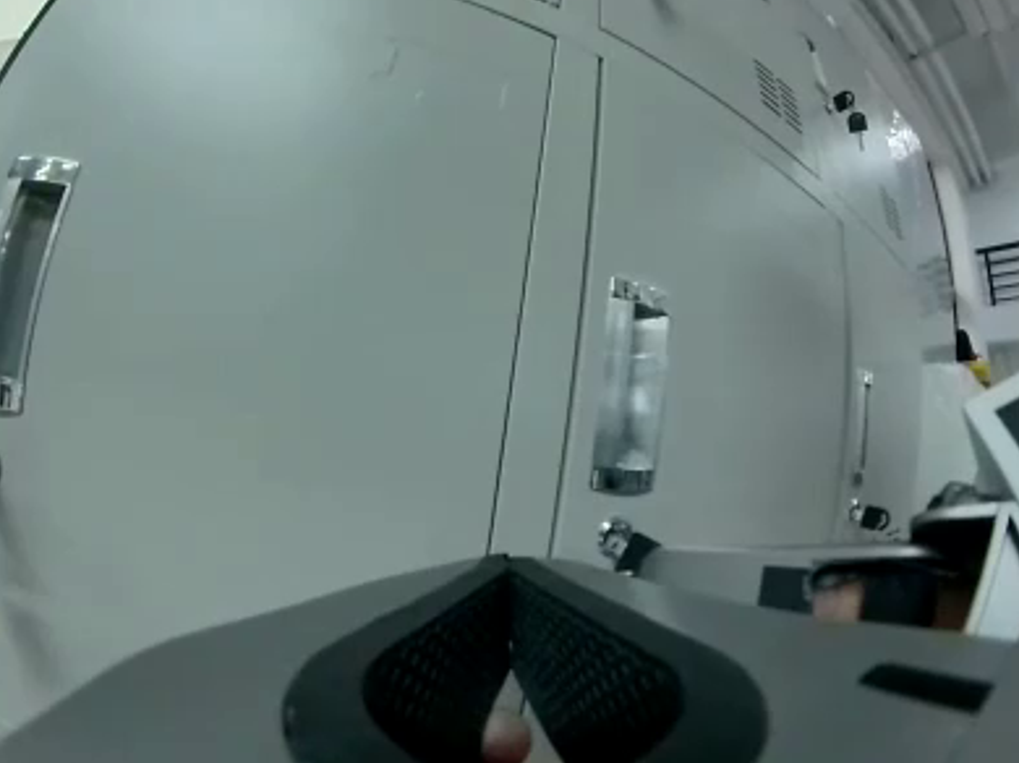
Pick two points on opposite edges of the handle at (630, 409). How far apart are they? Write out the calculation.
True size ≈ 11.0 cm
Edges: (622, 495), (642, 286)
Size in the image = √((642 - 622)² + (495 - 286)²) = 210 px
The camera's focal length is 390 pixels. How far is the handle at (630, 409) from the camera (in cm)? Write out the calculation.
Distance from the camera = focal length · true size / size in the image = 390 · 11.0 / 210 = 20.4 cm
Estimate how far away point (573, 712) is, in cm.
7.0
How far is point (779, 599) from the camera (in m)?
0.091
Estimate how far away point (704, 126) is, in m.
0.241
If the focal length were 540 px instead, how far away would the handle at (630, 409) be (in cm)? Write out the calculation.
Distance from the camera = focal length · true size / size in the image = 540 · 11.0 / 210 = 28.3 cm
